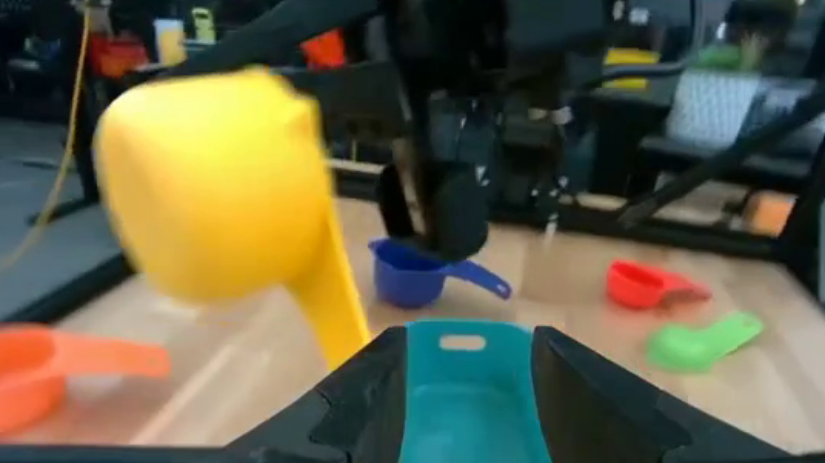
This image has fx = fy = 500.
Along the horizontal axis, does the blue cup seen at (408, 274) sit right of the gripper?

Nope

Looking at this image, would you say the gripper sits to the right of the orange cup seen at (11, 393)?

Yep

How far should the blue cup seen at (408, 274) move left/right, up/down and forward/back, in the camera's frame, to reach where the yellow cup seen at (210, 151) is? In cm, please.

4.9 left / 4.5 up / 32.2 back

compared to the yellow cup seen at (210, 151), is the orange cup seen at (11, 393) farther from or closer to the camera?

farther

